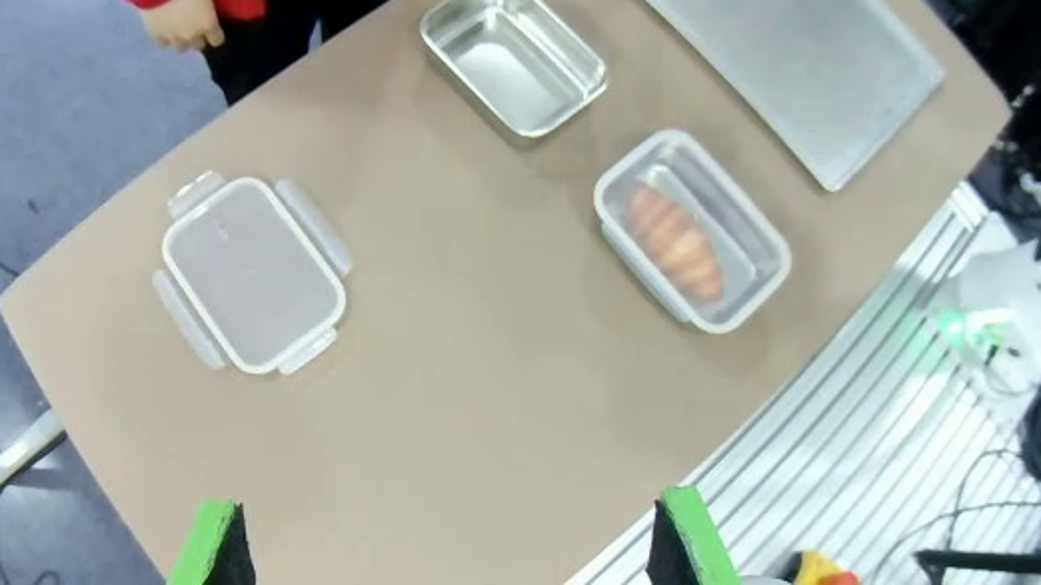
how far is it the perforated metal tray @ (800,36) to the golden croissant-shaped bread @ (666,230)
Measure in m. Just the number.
0.360

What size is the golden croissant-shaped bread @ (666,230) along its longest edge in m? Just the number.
0.137

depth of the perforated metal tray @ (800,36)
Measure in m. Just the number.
0.785

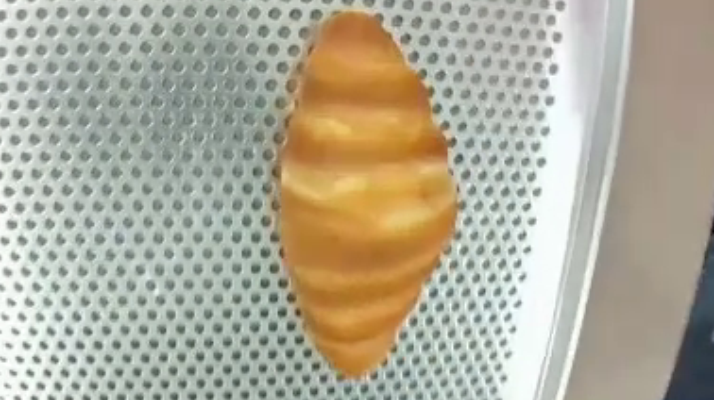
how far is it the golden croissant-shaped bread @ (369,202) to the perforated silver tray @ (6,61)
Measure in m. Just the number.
0.149

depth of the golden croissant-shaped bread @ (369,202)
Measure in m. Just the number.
0.237

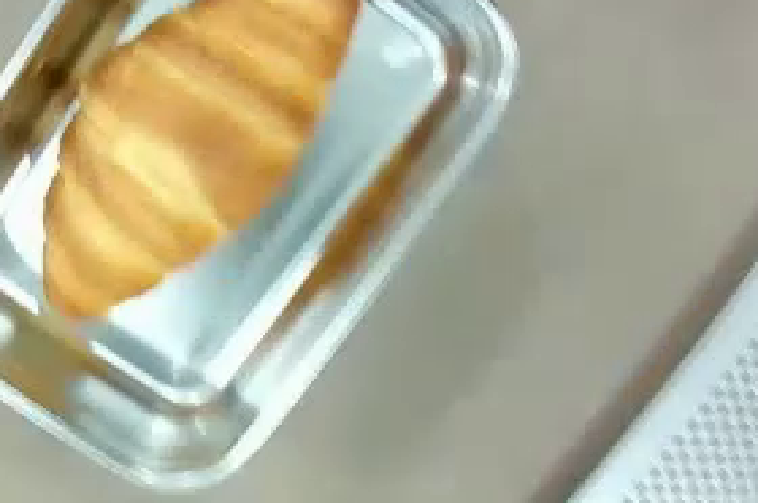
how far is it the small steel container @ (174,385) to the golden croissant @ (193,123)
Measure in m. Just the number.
0.105

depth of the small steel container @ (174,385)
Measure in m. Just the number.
0.350

